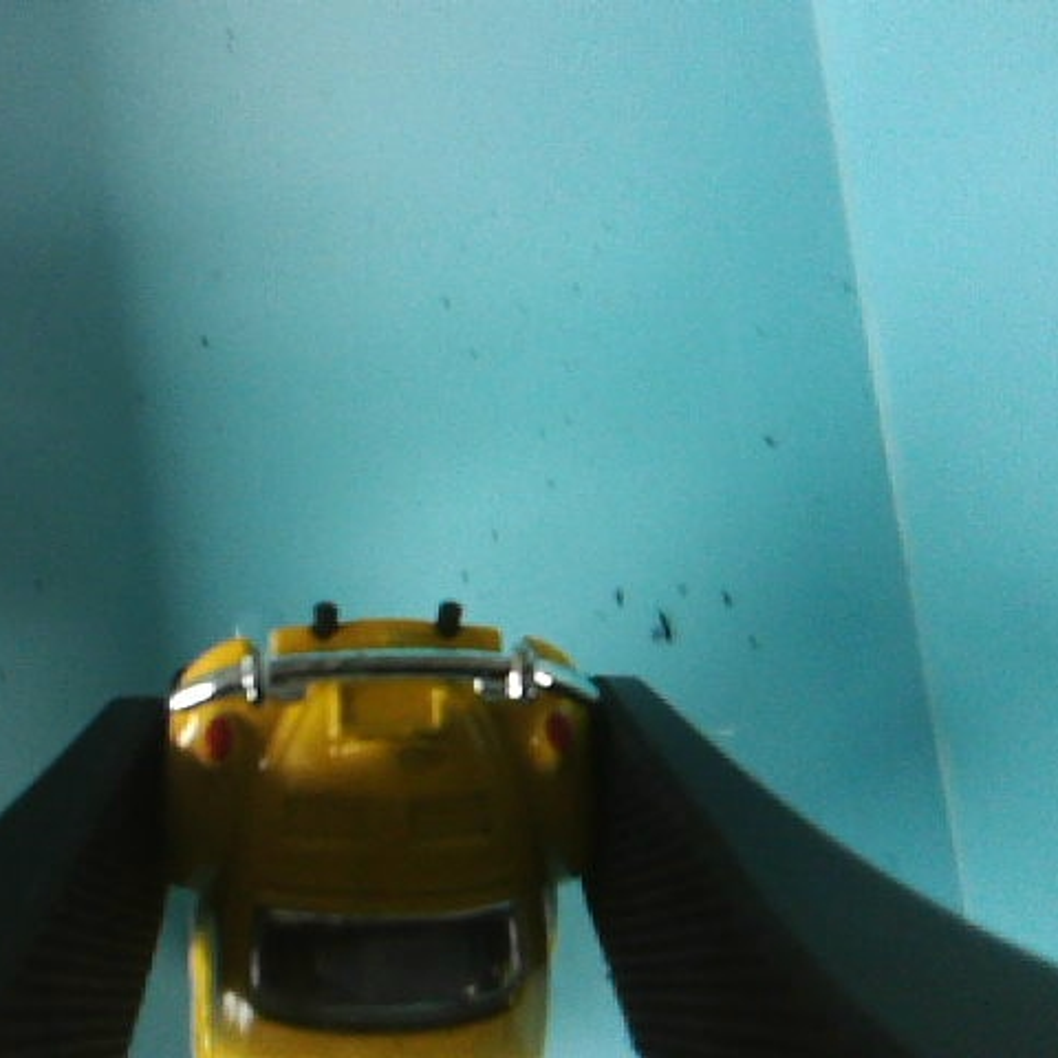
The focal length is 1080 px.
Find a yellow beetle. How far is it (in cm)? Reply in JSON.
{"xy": [375, 794], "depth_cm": 9.5}
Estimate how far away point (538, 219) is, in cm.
19.4
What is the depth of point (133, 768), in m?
0.097
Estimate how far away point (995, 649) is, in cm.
16.1
